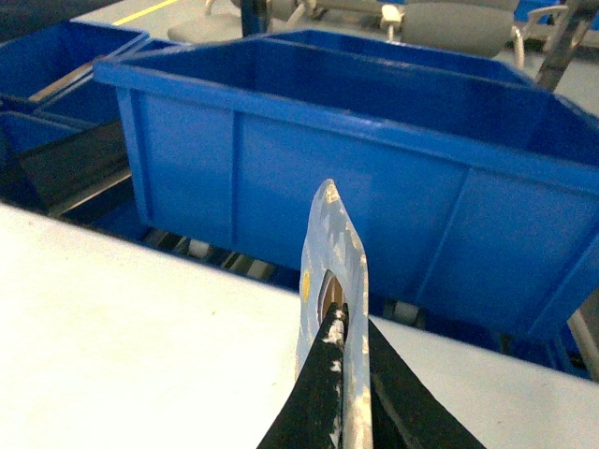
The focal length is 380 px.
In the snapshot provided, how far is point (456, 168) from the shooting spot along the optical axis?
28.0cm

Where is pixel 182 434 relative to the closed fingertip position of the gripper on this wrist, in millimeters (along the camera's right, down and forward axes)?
(-84, 98, 121)

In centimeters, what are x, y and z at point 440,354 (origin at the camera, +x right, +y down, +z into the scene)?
(9.5, 9.0, 27.5)

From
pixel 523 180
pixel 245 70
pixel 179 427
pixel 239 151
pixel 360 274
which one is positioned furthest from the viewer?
pixel 245 70

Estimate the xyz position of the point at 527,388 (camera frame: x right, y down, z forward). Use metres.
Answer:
(0.154, 0.112, 0.266)

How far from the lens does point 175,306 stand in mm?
286

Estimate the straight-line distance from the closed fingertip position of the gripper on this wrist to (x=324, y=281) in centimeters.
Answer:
2.5

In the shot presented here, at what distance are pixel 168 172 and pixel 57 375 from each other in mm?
198

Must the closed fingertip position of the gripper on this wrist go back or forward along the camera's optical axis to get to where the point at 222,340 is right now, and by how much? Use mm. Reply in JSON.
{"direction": "forward", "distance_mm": 169}

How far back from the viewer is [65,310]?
27.7cm

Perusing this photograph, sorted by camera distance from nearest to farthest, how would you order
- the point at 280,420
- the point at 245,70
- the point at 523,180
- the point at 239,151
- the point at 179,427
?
the point at 280,420, the point at 179,427, the point at 523,180, the point at 239,151, the point at 245,70

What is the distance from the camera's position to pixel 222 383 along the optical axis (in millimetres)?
246

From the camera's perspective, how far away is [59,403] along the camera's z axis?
0.229 metres

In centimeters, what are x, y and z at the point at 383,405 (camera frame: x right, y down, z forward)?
(1.3, 3.1, 6.8)

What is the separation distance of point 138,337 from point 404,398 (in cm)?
24.7

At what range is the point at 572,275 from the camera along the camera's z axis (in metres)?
0.300

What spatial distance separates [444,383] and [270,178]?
0.700 feet

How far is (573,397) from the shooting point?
26.5cm

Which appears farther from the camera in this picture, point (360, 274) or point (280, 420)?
point (360, 274)

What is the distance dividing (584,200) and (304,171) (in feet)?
0.684

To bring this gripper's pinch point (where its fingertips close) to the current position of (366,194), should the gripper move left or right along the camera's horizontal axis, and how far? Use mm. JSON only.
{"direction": "right", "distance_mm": 37}

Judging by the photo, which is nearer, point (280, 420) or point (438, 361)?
point (280, 420)

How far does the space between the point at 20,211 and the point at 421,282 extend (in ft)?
1.227

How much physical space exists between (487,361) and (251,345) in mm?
172

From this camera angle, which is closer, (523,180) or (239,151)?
(523,180)

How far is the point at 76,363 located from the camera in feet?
0.813

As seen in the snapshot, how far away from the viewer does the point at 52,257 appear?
0.312m
